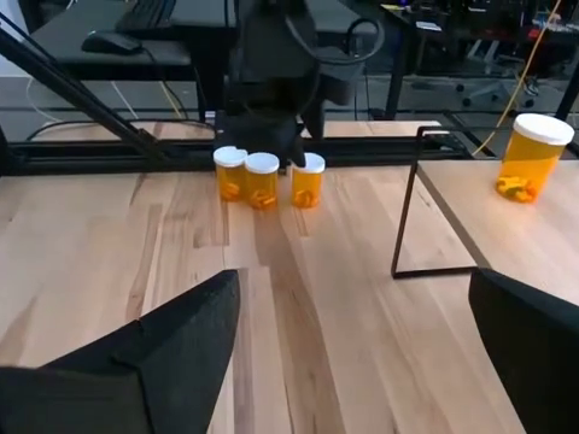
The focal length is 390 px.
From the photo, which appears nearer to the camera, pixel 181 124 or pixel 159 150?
pixel 159 150

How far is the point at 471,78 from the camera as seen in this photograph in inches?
130.48

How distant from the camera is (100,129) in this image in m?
0.685

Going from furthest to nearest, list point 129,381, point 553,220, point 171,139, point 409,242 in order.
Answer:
point 171,139
point 409,242
point 553,220
point 129,381

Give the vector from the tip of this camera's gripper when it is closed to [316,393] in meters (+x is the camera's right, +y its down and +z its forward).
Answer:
(0.004, 0.133, 0.225)

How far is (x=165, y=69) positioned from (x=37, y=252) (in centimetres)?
55.6

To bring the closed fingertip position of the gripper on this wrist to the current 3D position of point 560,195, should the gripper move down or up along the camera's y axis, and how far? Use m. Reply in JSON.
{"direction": "up", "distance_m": 0.038}

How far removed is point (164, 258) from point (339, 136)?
40.2 cm

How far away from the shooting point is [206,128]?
28.40 inches

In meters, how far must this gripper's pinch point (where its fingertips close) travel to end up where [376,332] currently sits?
0.300

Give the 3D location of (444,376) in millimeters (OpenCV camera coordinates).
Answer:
(143, 147, 347)

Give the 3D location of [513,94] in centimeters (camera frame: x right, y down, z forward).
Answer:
(188.3, -103.3, 311.9)

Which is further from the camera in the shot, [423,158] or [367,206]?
[423,158]

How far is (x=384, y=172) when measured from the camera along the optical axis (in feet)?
2.081

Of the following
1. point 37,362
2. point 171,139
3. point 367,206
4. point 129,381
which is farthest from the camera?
point 171,139

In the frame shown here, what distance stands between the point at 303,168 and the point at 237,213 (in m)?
0.107

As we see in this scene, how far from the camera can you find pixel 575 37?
215.1 centimetres

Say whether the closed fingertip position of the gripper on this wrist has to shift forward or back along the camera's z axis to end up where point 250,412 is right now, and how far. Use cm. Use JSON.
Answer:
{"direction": "forward", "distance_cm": 21.1}

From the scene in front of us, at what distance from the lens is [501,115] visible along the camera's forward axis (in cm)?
309.5

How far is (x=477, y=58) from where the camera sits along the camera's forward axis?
3154mm

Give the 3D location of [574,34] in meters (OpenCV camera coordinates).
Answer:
(1.673, -1.075, 2.133)

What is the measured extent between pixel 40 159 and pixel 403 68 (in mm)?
2292

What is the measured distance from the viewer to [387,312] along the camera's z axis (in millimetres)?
404

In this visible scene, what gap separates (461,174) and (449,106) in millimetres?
3149

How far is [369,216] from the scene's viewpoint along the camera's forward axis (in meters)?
0.539

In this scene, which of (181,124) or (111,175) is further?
(181,124)

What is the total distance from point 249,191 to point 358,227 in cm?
15.6
